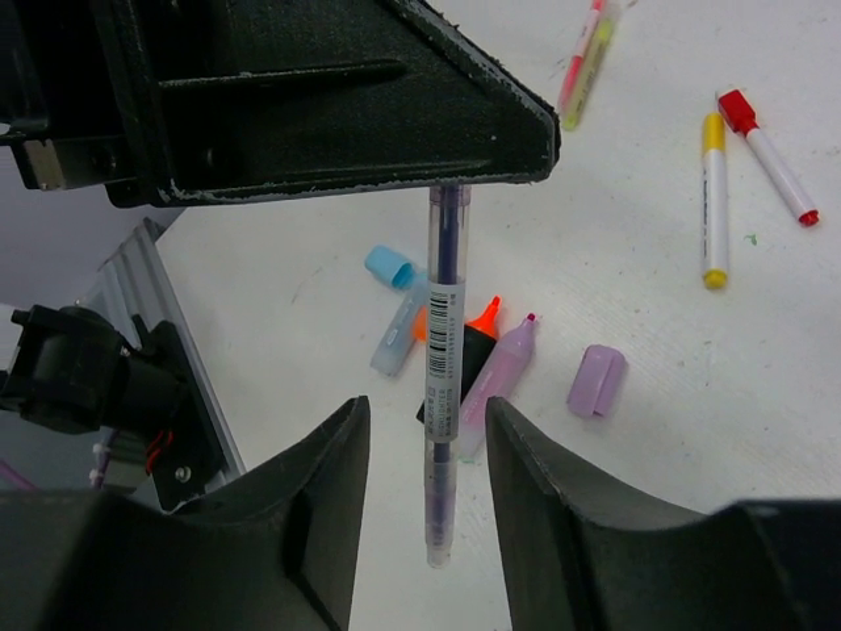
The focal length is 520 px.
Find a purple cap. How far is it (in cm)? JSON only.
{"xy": [602, 367], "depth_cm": 29.8}
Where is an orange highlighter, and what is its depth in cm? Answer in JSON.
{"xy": [480, 331], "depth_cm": 34.7}
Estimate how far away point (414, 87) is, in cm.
10.2
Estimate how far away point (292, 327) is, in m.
0.462
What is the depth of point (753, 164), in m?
0.317
